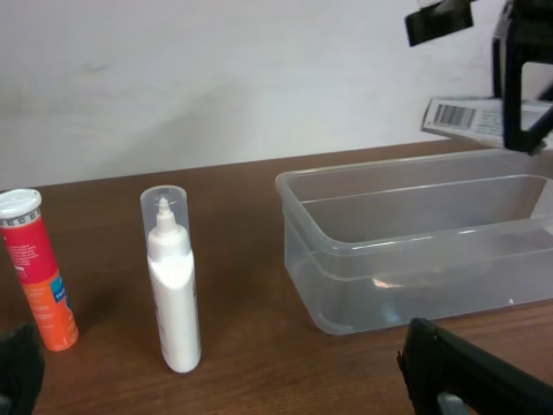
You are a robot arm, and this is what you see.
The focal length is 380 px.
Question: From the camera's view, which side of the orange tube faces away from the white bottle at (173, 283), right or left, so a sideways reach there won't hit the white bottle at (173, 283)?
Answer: left

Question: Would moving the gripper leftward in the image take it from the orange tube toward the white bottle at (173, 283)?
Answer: no

